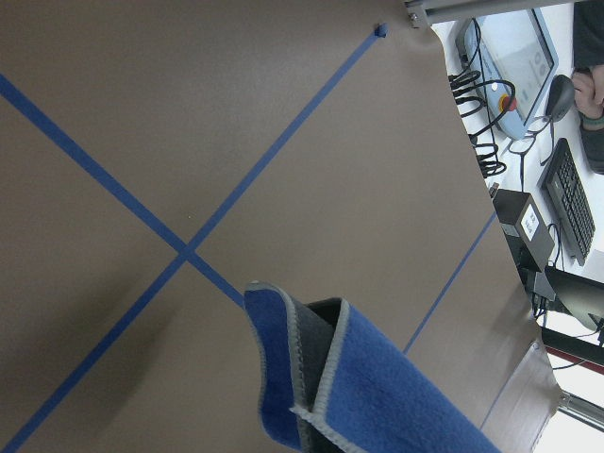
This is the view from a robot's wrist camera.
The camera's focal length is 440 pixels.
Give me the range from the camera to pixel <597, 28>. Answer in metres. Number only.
0.986
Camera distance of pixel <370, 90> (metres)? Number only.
0.501
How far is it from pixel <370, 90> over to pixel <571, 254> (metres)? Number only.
1.099
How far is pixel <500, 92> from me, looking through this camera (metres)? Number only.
0.818
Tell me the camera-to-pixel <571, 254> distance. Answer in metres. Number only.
1.299
